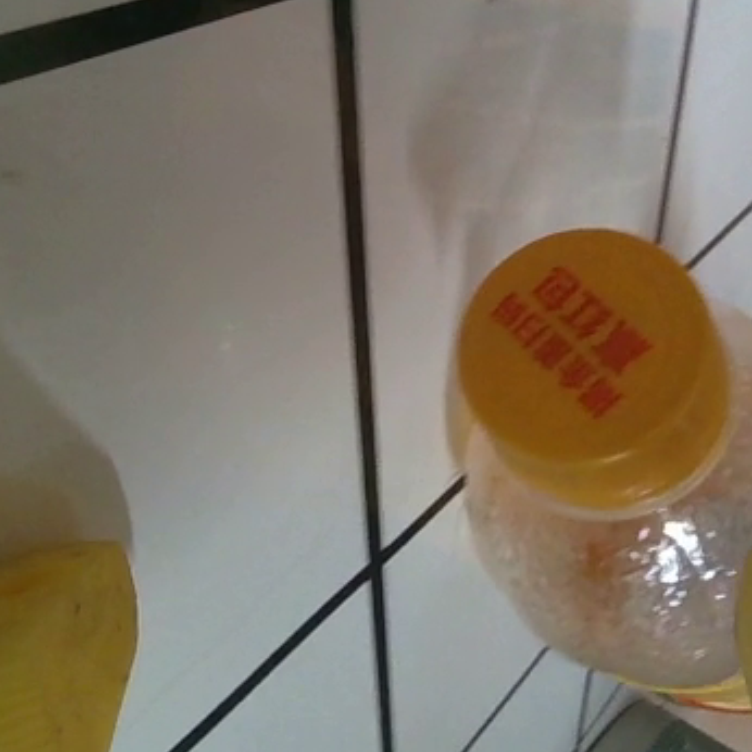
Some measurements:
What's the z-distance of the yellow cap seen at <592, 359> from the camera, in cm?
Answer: Around 9.6 cm
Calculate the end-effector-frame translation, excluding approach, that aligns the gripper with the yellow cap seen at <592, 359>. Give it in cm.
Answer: Right by 1.7 cm and up by 2.1 cm
